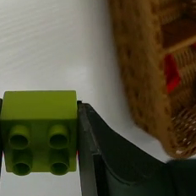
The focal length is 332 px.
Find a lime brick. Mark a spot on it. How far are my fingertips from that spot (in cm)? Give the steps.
Where the fingertips would meet: pixel (40, 108), depth ~ 14.9 cm
Lime brick: pixel (39, 130), depth ~ 13.3 cm
Forward = object depth - fingertip depth = 13.3 - 14.9 = -1.6 cm
Right of the fingertips ~ 0.0 cm
Down from the fingertips ~ 0.7 cm
Distance = sqrt(forward**2 + right**2 + down**2) = sqrt((-1.6)**2 + 0.0**2 + 0.7**2) = 1.7 cm
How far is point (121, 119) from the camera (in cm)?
37.6
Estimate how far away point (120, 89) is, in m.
0.37
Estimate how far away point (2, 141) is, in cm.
13.4
